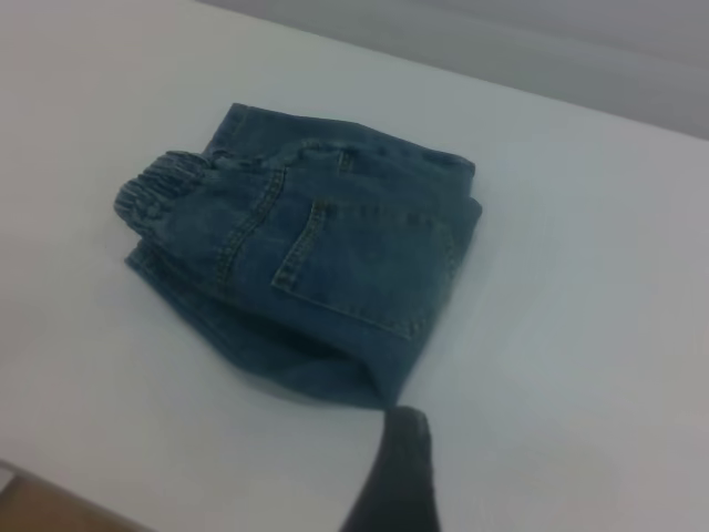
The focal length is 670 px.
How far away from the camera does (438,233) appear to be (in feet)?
1.846

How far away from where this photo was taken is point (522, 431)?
19.12 inches

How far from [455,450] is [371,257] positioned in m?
0.158

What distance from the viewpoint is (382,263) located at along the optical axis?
1.735 ft

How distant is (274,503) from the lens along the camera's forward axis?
45.0cm

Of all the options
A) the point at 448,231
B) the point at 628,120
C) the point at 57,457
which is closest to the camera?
the point at 57,457

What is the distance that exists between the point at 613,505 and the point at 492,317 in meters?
0.165

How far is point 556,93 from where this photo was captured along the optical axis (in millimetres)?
829

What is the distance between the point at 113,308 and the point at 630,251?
0.445 meters

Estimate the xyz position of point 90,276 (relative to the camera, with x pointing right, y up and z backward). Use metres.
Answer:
(-0.215, -0.003, -0.563)

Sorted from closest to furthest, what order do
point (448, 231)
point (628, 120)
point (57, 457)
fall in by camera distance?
point (57, 457) < point (448, 231) < point (628, 120)

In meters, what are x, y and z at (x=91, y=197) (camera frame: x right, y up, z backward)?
(-0.235, 0.068, -0.620)

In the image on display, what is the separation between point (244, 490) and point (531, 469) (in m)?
0.197

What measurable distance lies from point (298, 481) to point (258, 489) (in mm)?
27

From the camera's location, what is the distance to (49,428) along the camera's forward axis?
1.572 feet

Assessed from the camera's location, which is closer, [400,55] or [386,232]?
[386,232]

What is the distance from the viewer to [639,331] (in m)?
0.545

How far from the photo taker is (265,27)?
0.827 metres

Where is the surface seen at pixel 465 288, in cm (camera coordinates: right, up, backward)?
(9.9, -1.4, -57.0)

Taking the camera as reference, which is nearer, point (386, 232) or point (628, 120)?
point (386, 232)

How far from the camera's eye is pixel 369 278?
20.28 inches

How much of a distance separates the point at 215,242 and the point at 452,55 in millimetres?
474

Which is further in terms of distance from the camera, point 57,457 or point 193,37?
point 193,37
